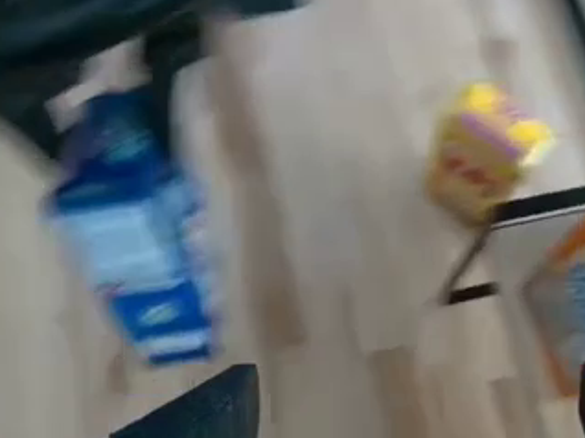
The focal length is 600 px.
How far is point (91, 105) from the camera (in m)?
0.260
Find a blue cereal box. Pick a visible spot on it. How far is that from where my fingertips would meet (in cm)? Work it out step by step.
Where the fingertips would meet: pixel (428, 386), depth ≈ 10.9 cm
Blue cereal box: pixel (127, 203), depth ≈ 23.5 cm
Ahead = object depth − fingertip depth = 23.5 − 10.9 = 12.6 cm
Right of the fingertips ≈ -10.6 cm
Down from the fingertips ≈ -5.1 cm
Distance = √(ahead² + right² + down²) = √(12.6² + (-10.6)² + (-5.1)²) = 17.2 cm
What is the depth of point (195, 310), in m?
0.292
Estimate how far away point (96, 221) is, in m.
0.240
